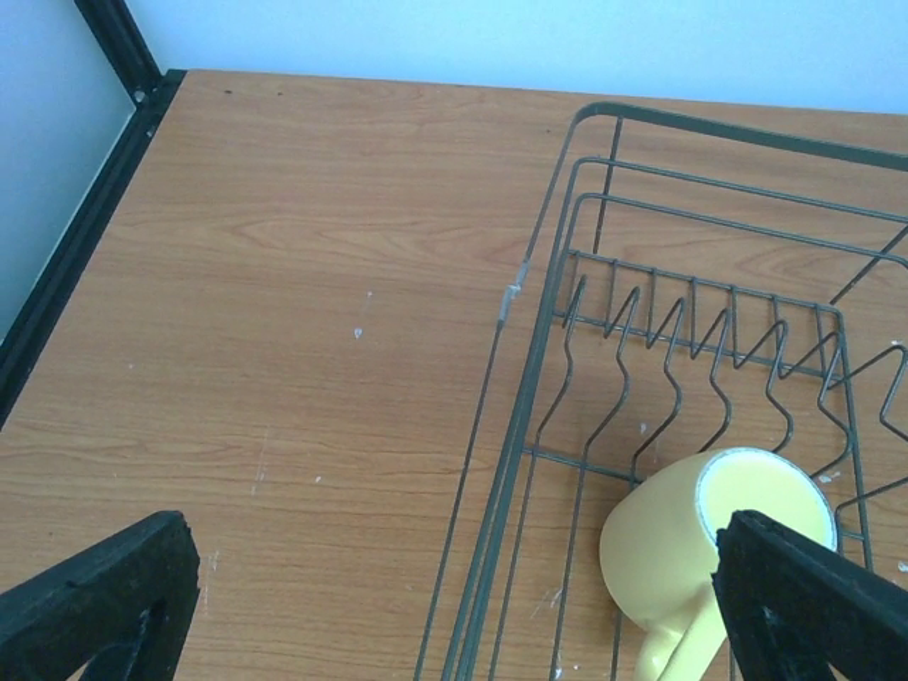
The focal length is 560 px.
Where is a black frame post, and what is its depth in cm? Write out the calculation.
Position in the image: (119, 43)
Edge pixels: (105, 55), (140, 35)
Size in the image = sqrt((140 - 105)**2 + (55 - 35)**2) = 40 px
Physical size ~ 4.0 cm
Depth = focal length * physical size / size in the image = 560 * 4.0 / 40 = 56.0 cm
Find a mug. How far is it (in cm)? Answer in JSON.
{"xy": [694, 546], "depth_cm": 22.1}
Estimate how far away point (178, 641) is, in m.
0.088
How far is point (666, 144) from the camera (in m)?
0.499
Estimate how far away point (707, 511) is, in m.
0.222
